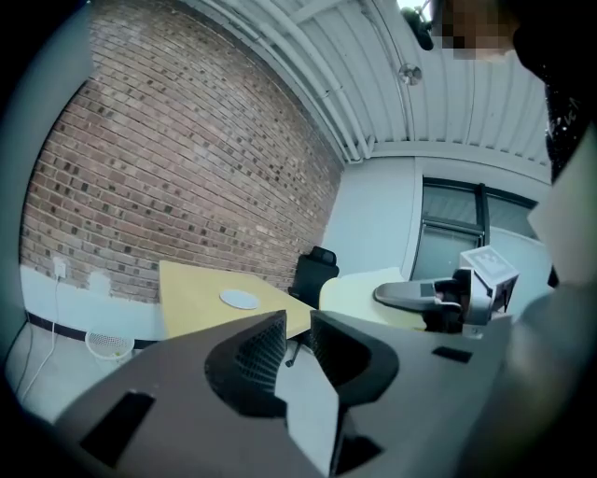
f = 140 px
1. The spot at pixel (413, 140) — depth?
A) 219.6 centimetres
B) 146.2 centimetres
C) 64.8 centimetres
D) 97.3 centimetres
B
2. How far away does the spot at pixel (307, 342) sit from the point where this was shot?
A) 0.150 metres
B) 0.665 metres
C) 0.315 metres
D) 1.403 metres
D
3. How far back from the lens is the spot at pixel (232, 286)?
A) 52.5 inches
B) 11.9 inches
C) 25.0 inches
C
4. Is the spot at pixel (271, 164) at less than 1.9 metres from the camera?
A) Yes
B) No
A
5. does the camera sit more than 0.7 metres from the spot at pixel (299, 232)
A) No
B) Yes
B
